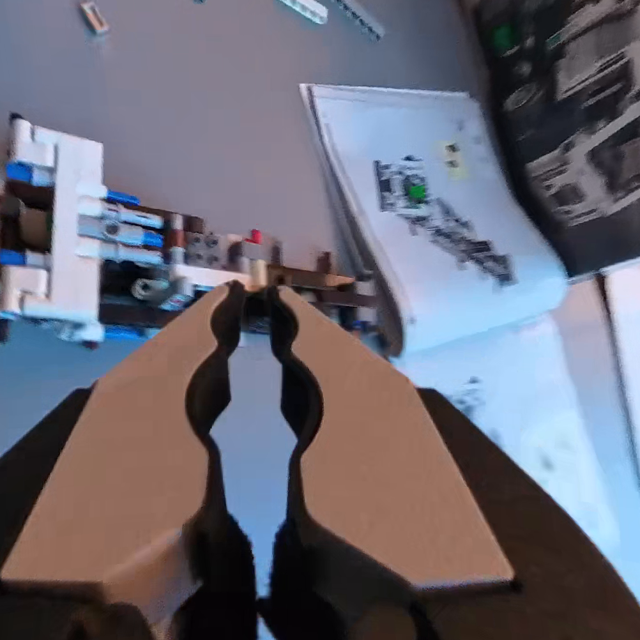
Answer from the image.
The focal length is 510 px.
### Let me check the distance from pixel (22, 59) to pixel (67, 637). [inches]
11

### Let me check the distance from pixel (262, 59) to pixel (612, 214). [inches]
11

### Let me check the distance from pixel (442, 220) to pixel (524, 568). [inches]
13

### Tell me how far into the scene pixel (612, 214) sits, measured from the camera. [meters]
0.41

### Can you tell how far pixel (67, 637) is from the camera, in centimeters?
5

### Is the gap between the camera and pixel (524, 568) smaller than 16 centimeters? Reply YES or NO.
YES

